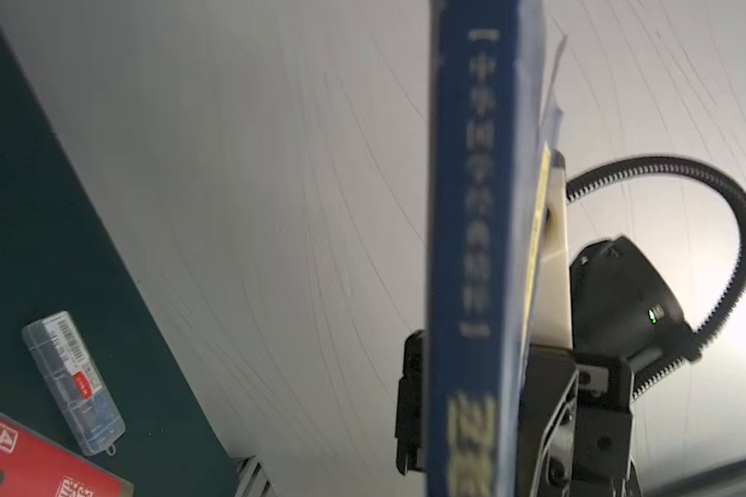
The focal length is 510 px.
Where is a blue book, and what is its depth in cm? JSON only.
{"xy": [492, 141], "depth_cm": 6.1}
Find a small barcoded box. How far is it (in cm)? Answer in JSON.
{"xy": [52, 335], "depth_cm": 45.0}
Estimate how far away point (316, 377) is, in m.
0.696
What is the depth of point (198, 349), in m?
0.691
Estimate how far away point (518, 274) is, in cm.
6.4
